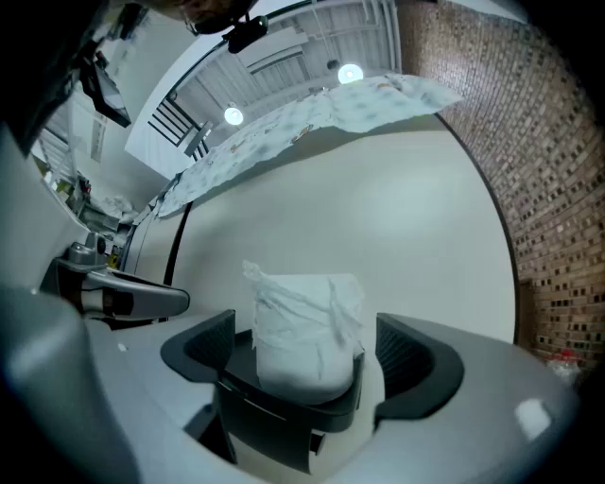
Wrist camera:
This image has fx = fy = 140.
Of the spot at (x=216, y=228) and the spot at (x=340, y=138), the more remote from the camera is the spot at (x=216, y=228).
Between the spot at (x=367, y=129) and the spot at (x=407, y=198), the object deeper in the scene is the spot at (x=367, y=129).
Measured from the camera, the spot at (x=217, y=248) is three hundred twenty-two millimetres away.
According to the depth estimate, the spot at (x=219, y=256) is three hundred eight millimetres from the camera.
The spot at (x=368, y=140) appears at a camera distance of two hundred thirty-six millimetres.
